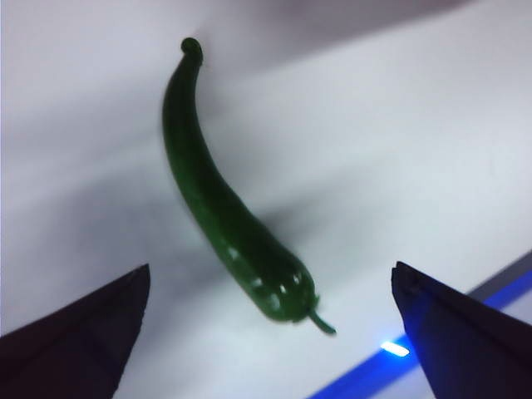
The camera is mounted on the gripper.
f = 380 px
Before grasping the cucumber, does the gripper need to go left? yes
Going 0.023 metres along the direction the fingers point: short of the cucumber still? yes
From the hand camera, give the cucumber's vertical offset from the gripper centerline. 0.008 metres up
